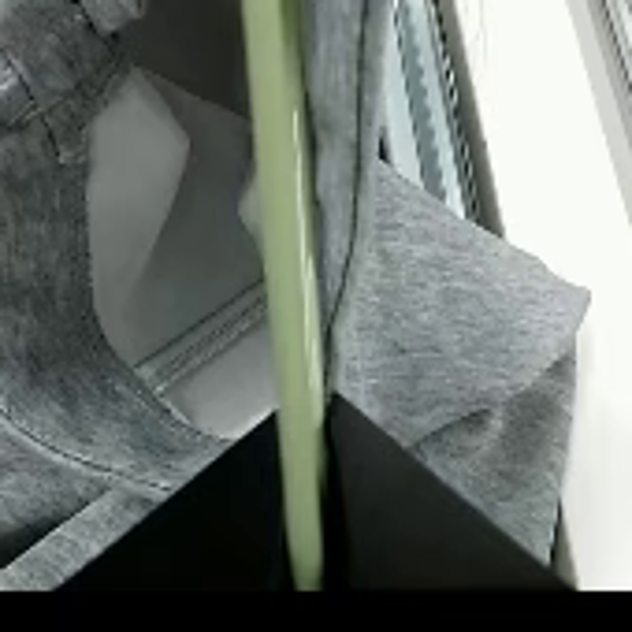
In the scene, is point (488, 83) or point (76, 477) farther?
point (488, 83)

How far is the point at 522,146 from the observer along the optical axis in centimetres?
37.6

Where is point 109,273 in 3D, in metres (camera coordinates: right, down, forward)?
(-0.070, -0.015, 0.302)

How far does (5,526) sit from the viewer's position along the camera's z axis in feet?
0.811

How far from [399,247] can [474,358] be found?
44 millimetres

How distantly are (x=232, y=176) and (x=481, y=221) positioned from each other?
103 millimetres

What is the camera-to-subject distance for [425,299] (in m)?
0.295

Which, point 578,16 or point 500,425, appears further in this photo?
point 578,16

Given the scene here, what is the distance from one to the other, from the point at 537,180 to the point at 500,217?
0.027 m

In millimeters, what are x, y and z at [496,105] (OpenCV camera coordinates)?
(78, -91, 384)

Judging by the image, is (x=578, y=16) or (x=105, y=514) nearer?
(x=105, y=514)

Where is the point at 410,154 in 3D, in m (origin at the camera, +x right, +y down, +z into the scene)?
(0.039, -0.066, 0.364)

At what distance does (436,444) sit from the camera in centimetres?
29.0

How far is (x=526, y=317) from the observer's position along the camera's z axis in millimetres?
306

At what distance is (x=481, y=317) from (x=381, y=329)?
3.6cm

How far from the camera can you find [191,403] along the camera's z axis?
29.1 centimetres

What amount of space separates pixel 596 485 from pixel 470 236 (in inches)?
3.96

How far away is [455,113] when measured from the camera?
0.378m

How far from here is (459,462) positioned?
28.9 cm

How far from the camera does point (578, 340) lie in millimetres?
343

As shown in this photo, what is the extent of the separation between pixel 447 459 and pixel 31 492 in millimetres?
128
